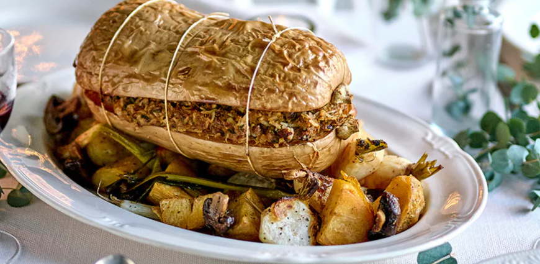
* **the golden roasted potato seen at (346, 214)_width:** 3.5 centimeters
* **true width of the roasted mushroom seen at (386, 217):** 1.6 centimeters
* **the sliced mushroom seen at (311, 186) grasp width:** 2.2 centimeters
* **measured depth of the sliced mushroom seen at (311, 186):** 52.1 centimeters
